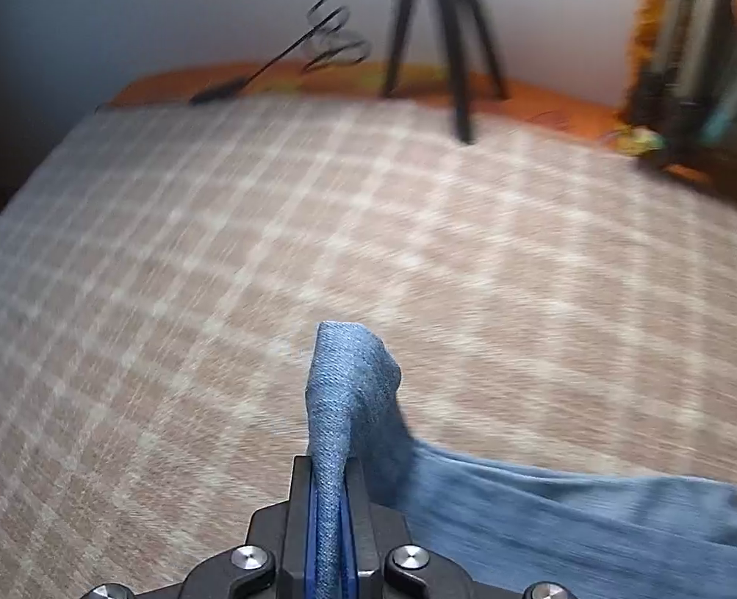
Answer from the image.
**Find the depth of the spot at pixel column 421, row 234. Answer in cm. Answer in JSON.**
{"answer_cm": 27.1}

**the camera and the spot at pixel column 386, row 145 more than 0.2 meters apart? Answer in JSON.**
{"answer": true}

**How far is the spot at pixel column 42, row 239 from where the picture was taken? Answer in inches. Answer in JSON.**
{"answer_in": 12.9}

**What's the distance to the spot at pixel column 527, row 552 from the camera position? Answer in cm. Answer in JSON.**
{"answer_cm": 16.6}

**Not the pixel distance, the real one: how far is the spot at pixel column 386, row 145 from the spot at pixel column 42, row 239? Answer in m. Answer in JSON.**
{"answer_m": 0.303}

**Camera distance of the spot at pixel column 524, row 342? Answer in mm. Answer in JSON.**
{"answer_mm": 227}

